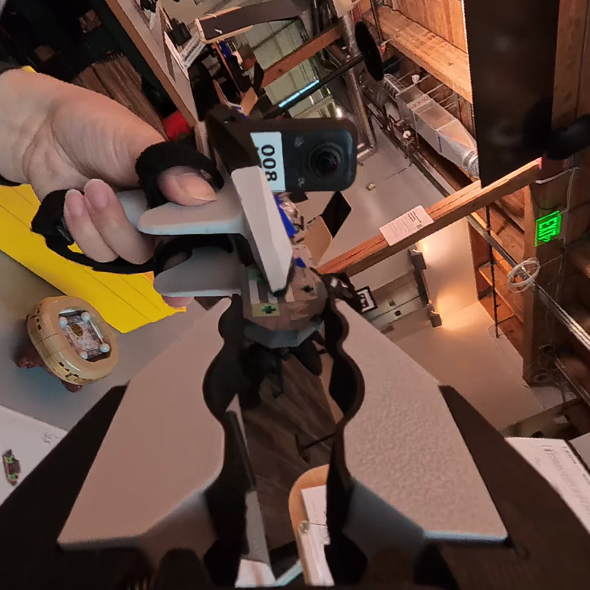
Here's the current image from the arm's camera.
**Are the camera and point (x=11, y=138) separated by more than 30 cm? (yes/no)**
no

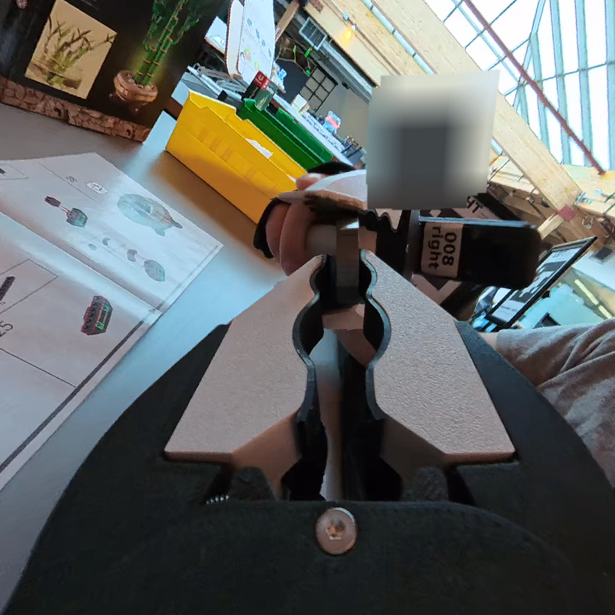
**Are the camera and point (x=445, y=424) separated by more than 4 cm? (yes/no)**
yes

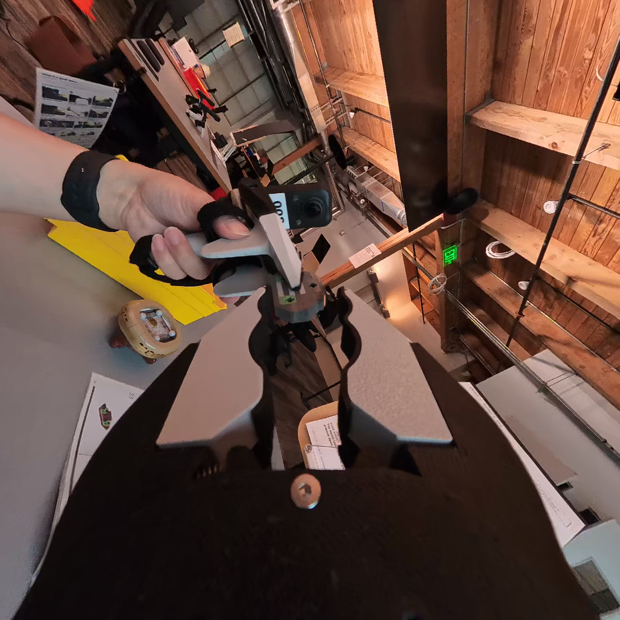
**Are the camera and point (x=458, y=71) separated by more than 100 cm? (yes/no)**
yes

